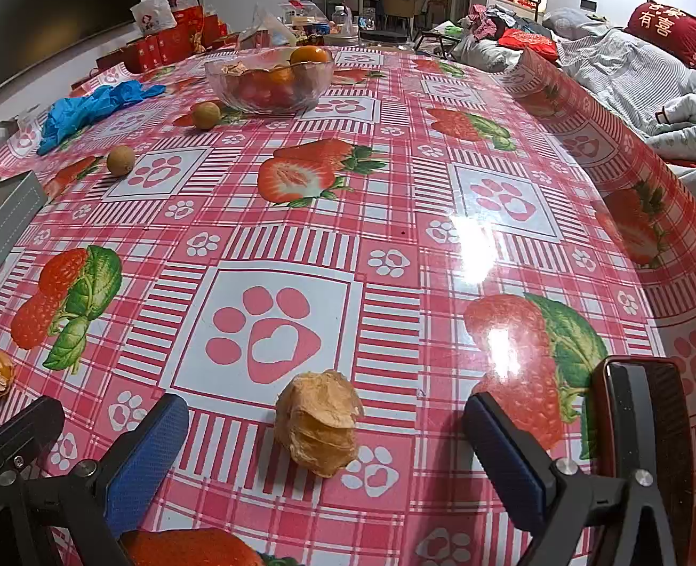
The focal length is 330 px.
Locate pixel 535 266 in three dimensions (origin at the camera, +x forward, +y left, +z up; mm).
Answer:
(162, -105, 10)

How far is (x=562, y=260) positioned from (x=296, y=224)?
0.517ft

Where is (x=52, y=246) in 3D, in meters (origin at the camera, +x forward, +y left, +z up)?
(0.161, 0.209, 0.031)

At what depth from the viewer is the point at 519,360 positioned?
0.411ft

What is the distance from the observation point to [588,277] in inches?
6.29

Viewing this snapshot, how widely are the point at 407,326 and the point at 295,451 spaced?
71 millimetres

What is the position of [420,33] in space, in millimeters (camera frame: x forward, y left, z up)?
(1784, -540, 1769)

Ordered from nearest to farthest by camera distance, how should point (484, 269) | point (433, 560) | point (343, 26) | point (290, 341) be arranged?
point (433, 560) < point (290, 341) < point (484, 269) < point (343, 26)

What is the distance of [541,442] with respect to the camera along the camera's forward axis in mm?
103

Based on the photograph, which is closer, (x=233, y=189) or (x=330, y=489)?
(x=330, y=489)

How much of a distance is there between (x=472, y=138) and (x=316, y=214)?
0.178 metres

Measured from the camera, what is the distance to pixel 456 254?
0.536ft

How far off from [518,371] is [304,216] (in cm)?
13.1

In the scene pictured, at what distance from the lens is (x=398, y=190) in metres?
0.196

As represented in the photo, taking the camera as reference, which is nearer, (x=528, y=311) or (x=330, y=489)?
(x=330, y=489)

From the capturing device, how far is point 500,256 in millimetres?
164

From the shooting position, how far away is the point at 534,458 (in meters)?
0.066

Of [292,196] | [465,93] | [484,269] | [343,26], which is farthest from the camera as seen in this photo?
[343,26]

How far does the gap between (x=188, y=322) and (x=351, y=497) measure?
9.8cm

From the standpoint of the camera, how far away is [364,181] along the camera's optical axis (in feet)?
0.655

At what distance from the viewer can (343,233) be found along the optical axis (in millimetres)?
167

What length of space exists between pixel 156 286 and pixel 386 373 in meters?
0.116

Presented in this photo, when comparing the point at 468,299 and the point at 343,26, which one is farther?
the point at 343,26
